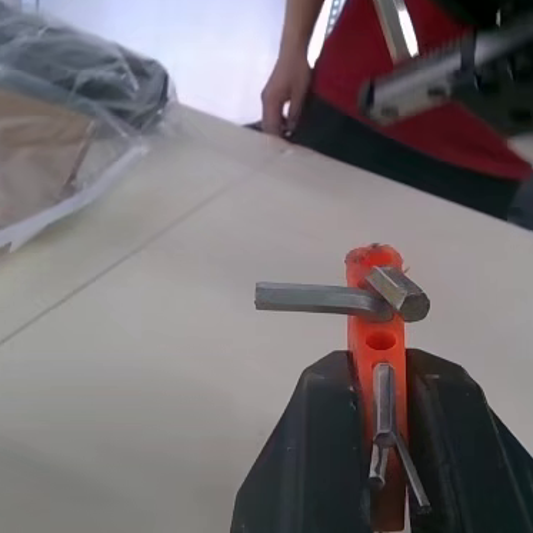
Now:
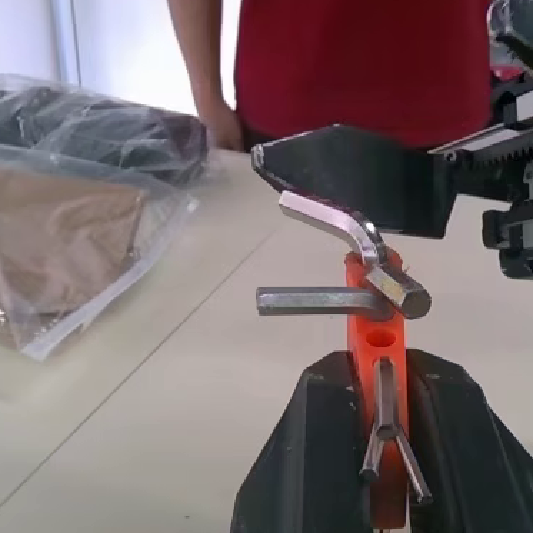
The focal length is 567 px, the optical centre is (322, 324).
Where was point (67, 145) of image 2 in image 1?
[17, 62]
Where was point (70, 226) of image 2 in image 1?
[10, 143]
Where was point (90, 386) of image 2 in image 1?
[10, 309]
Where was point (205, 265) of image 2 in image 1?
[149, 210]
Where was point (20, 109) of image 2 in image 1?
out of view
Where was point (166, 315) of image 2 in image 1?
[102, 252]
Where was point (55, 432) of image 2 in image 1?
out of view
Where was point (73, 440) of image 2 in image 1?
out of view
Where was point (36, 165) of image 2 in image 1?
out of view
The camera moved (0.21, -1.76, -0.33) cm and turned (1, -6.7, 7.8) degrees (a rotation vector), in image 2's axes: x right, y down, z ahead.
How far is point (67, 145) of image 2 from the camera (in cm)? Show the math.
Same point in image 1: (17, 62)
Lens distortion: small
Without the rotation = (17, 62) rotated by (-1, 6.7, -7.8) degrees = (70, 125)
Parallax in y = 125 - 145 = -20 px
Pixels from centre = 125 - 324 = -199 px
Depth = (focal length * move down - pixels from centre * move ahead) / parallax = (567 * (-1.76) - (-199) * (-0.33)) / (-20) = (-997.92 - 65.67) / (-20) = -1063.59 / (-20) = 53.2 cm
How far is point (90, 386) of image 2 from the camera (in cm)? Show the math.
Same point in image 1: (10, 309)
Lens distortion: small
Without the rotation = (10, 309) rotated by (-1, 6.7, -7.8) degrees = (93, 355)
Parallax in y = 355 - 386 = -31 px
Pixels from centre = 355 - 324 = 31 px
Depth = (focal length * move down - pixels from centre * move ahead) / parallax = (567 * (-1.76) - 31 * (-0.33)) / (-31) = (-997.92 - (-10.23)) / (-31) = -987.69 / (-31) = 31.9 cm
